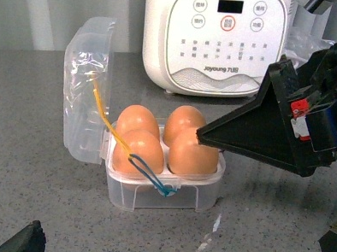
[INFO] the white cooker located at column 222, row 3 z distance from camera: 437 millimetres
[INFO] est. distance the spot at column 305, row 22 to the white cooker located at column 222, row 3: 363 millimetres
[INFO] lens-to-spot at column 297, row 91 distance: 204 millimetres
